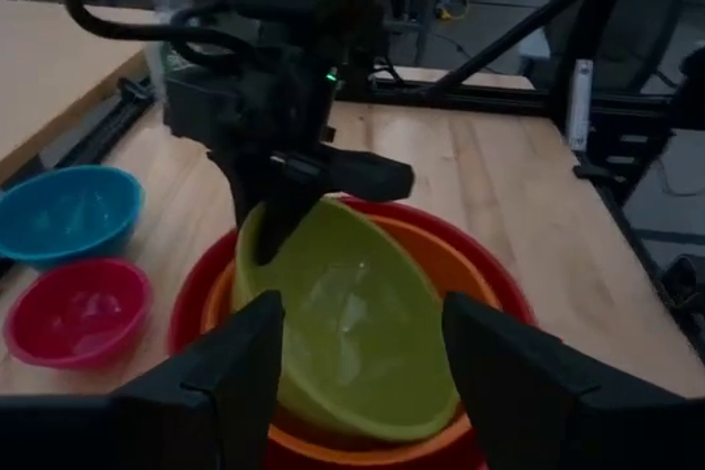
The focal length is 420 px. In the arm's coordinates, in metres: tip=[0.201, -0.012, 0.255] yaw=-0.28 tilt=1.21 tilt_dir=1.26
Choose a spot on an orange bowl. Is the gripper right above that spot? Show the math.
Orange bowl: at (471, 272)
Spot straight below the gripper: below the image
Offset right in the image ≈ 0.117 m
Offset up in the image ≈ 0.182 m
Image right, in the arm's axes = (cos(yaw), sin(yaw)) = (cos(-0.28), sin(-0.28)) = (0.961, -0.276)
Image up, in the arm's axes = (-sin(yaw), cos(yaw)) = (0.276, 0.961)
Move = offset right × image right + offset up × image up = 0.117 × (0.961, -0.276) + 0.182 × (0.276, 0.961) = (0.163, 0.143) m
New position = tip + move = (0.201, -0.012) + (0.163, 0.143) = (0.364, 0.131) m
Length of the move = √(0.163² + 0.143²) = 0.217 m
Lined up (within 0.02 m)? 0.217 ≥ 0.02, so no
